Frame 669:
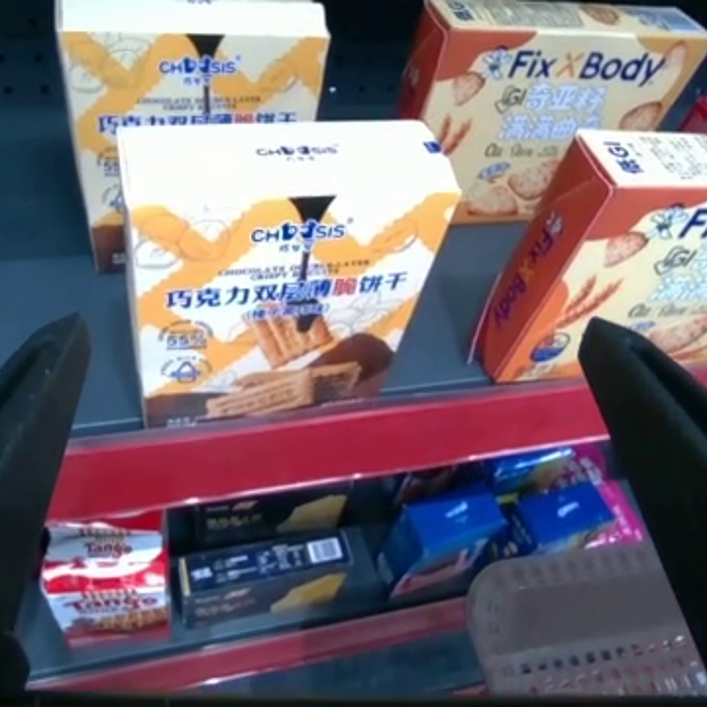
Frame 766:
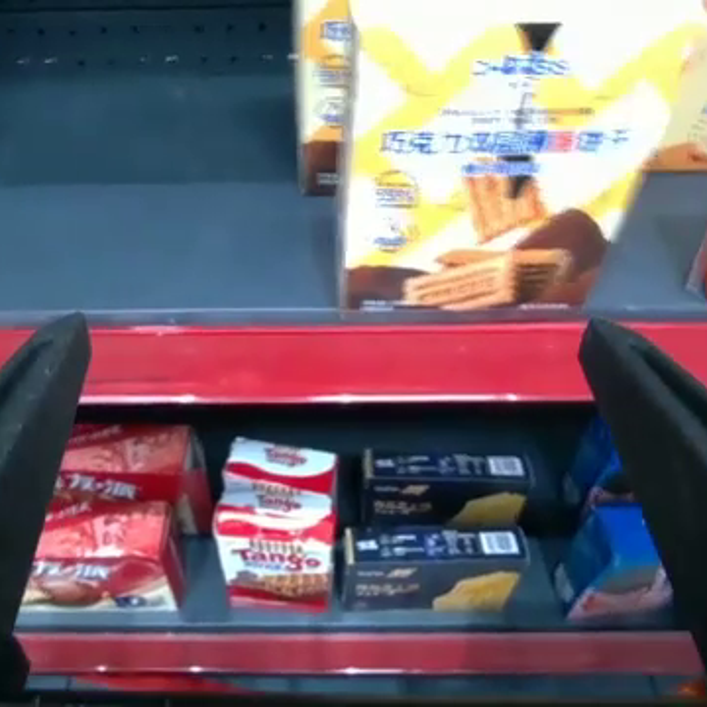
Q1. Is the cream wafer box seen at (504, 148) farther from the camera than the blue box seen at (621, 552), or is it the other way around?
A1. the blue box

